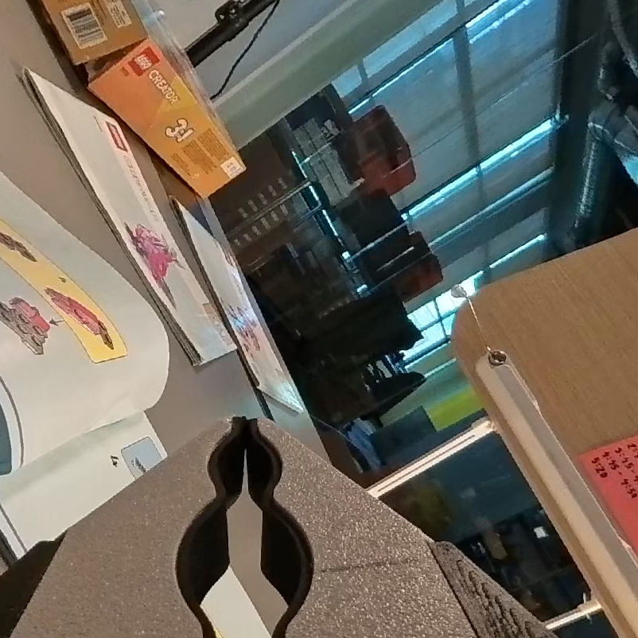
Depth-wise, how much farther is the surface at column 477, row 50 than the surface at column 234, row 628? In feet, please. 16 ft behind.
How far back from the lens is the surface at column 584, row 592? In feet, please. Maybe 15 ft.
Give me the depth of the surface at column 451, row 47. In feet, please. Depth: 16 ft.
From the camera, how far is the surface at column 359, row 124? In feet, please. About 14 ft from the camera.
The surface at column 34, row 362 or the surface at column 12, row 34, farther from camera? It's the surface at column 12, row 34.
